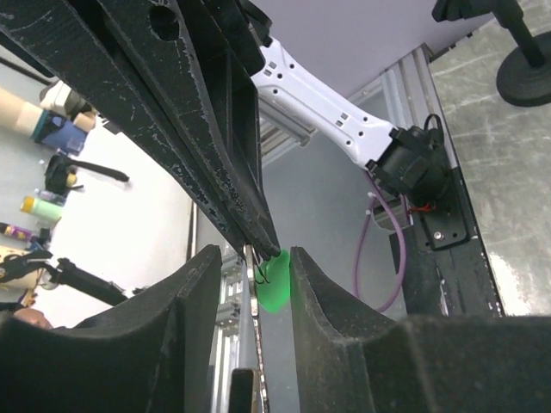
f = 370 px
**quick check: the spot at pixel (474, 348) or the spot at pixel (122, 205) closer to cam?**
Of the spot at pixel (474, 348) and the spot at pixel (122, 205), the lower depth value goes to the spot at pixel (474, 348).

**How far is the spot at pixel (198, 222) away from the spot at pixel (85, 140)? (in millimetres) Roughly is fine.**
The spot at pixel (198, 222) and the spot at pixel (85, 140) are 991 millimetres apart.

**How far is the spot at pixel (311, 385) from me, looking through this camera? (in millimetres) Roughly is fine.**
The z-distance from the camera to the spot at pixel (311, 385) is 73 millimetres.

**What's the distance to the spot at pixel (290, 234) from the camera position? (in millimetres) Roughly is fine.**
Looking through the camera, the spot at pixel (290, 234) is about 780 millimetres away.

